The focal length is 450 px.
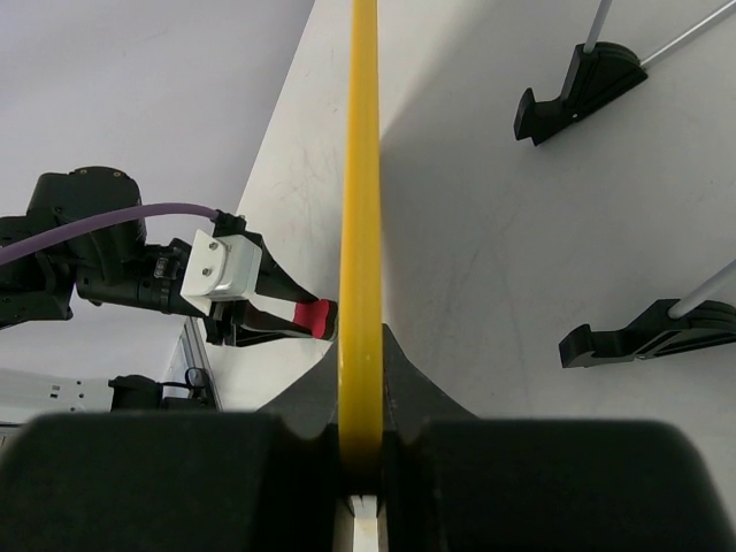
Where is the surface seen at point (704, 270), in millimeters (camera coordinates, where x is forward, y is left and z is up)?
(200, -151, 5)

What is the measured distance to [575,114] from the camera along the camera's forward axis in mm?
267

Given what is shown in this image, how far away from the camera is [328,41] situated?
25.57 inches

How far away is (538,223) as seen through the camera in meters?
0.280

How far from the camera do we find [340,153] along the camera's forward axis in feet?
1.739

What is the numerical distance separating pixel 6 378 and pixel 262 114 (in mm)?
576

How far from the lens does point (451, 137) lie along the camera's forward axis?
37.0 cm

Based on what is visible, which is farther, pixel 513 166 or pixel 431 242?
pixel 431 242

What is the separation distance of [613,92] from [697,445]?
18.7 cm

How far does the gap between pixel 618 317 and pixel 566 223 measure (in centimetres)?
6.5

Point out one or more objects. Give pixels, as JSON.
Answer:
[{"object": "yellow strip", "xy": [365, 173]}]

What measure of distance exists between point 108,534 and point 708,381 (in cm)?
22.9

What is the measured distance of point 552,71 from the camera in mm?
299

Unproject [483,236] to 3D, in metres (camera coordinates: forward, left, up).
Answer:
(0.316, -0.081, 0.032)

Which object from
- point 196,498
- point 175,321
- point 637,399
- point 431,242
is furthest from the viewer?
point 175,321

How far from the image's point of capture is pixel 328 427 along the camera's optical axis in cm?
7.2

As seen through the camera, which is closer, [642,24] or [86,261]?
[642,24]

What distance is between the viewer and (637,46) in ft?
0.824
